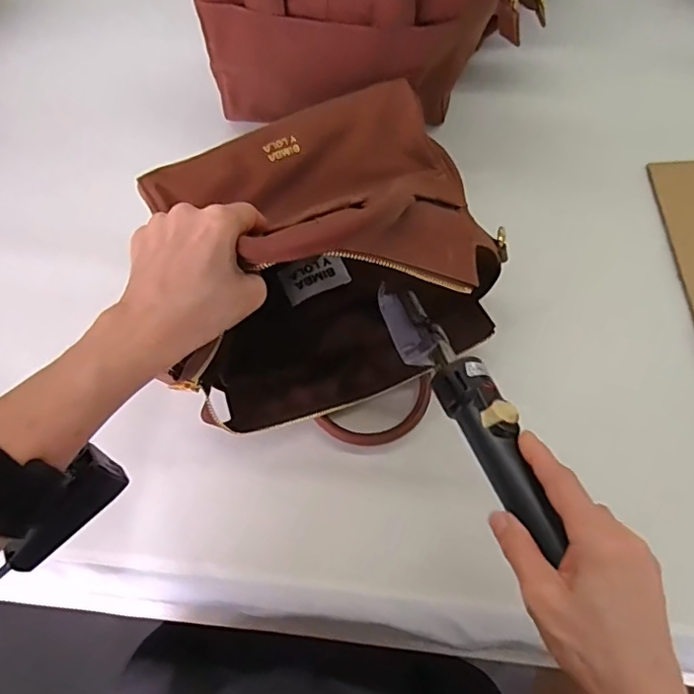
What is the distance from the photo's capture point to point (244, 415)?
431 mm

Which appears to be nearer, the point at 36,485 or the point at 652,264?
the point at 36,485

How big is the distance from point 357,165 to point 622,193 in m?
0.284

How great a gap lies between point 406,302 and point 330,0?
255 mm

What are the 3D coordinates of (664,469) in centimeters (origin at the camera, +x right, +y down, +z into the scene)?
(25.6, 9.8, 45.5)

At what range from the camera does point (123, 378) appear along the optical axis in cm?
28.0

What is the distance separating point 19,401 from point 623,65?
2.328ft

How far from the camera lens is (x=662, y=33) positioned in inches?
25.62

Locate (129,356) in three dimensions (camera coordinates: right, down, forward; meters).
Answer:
(-0.111, 0.005, 0.279)

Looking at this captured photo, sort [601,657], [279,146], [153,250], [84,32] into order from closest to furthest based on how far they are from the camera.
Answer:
[601,657], [153,250], [279,146], [84,32]

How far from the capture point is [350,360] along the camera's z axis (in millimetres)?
464

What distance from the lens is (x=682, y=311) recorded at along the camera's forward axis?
0.499 metres

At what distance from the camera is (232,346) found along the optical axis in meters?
0.460

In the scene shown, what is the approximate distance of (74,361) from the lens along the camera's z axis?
0.283m

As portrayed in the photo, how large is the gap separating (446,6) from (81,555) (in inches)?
20.67

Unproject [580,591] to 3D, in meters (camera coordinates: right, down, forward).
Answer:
(0.113, 0.118, 0.272)

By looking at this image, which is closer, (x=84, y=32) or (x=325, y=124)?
(x=325, y=124)

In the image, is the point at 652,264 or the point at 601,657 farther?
the point at 652,264

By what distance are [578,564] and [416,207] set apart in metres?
0.238

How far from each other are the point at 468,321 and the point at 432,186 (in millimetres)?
116

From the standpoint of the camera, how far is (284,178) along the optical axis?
1.449 ft

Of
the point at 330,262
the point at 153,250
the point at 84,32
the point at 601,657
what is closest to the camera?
the point at 601,657

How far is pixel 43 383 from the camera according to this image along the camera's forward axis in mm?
276
